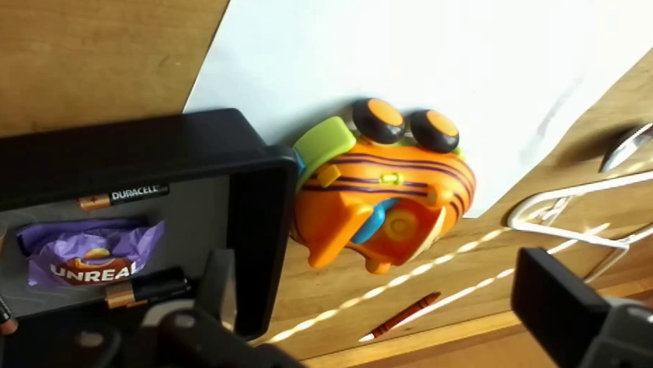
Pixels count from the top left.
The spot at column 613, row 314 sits 0.122 m from the camera.
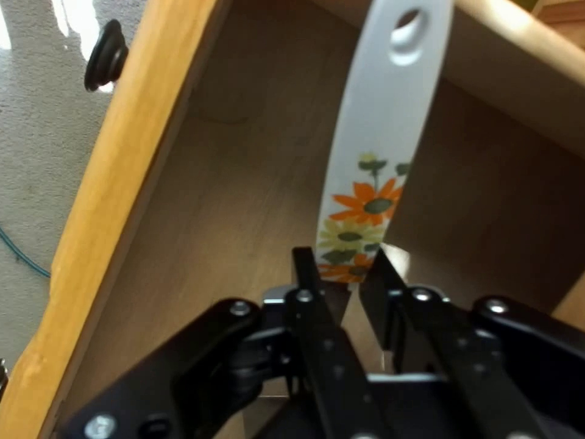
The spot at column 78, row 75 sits 0.738 m from the camera.
